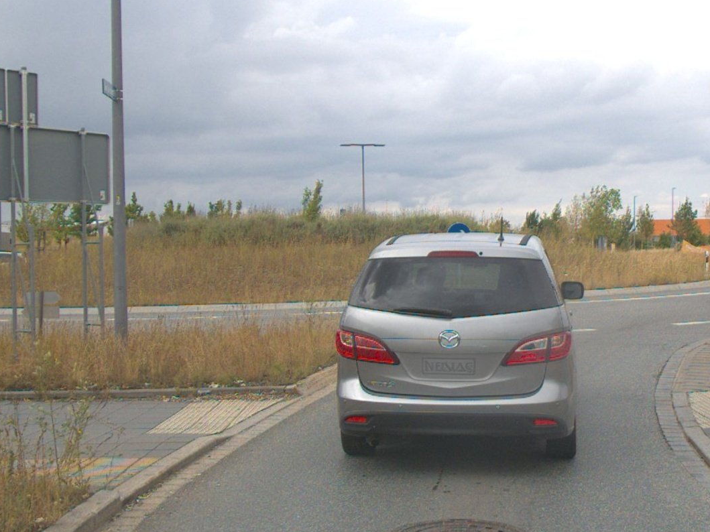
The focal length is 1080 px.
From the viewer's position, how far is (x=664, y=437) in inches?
337

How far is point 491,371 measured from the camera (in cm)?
712

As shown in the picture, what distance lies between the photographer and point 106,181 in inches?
574

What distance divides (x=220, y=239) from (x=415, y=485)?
2440 cm

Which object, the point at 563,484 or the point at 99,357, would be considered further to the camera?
the point at 99,357

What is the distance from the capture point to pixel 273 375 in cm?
1149

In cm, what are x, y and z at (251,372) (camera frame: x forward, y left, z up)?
(1156, 109, -107)

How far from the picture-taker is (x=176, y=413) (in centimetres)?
1023

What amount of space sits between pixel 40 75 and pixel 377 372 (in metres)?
8.32

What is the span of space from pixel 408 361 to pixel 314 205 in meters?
26.4

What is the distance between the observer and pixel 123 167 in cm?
1278

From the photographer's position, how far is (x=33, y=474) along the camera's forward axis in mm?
6101

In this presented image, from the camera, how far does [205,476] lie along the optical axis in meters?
7.51

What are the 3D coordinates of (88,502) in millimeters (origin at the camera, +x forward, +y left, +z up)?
(6208, 1478, -1259)

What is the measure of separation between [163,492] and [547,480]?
246 centimetres

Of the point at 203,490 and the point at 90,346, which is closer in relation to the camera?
the point at 203,490

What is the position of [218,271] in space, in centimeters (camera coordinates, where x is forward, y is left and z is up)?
(2735, 336, -12)

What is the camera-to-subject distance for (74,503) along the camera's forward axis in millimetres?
5853

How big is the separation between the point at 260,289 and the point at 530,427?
728 inches

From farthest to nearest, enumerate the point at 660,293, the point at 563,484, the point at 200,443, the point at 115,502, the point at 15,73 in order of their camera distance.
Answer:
the point at 660,293 > the point at 15,73 > the point at 200,443 > the point at 563,484 > the point at 115,502

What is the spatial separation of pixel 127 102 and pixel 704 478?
28.1ft

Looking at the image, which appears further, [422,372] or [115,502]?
[422,372]

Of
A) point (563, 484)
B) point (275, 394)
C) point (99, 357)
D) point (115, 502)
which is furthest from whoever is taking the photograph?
point (99, 357)
